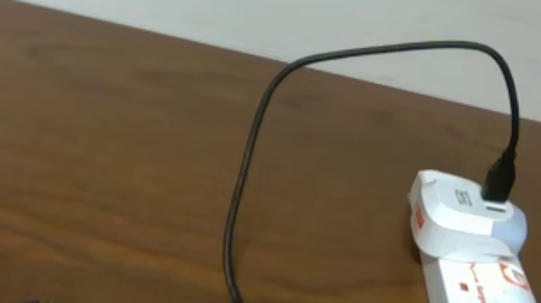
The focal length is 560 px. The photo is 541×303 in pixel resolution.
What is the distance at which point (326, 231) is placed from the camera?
0.384 metres

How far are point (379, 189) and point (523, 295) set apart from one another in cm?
14.4

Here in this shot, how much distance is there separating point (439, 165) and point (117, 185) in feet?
0.904

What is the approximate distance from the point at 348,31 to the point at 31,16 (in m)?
0.330

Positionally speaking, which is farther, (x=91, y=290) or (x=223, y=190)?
(x=223, y=190)

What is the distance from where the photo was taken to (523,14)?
1.877 ft

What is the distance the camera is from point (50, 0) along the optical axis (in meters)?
0.612

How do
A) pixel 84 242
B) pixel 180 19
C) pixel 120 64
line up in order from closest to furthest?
1. pixel 84 242
2. pixel 120 64
3. pixel 180 19

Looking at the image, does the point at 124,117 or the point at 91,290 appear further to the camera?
the point at 124,117

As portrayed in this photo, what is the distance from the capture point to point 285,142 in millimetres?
475

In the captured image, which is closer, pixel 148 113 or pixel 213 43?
pixel 148 113

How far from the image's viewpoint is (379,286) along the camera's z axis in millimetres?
348

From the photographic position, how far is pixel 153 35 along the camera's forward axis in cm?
61.3

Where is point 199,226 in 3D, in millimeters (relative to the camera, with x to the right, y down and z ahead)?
(-45, 49, 367)

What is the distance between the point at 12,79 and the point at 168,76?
13.2cm

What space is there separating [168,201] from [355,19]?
1.028 feet

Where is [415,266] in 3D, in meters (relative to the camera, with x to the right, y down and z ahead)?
(0.099, 0.078, 0.370)

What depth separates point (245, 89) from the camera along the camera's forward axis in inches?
21.51

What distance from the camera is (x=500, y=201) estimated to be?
1.147ft

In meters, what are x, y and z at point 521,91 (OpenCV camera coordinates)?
(0.290, -0.069, 0.617)

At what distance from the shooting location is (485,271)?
33.7 cm

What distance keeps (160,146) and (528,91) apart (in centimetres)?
42.7

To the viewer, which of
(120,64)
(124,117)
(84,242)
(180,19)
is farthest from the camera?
(180,19)
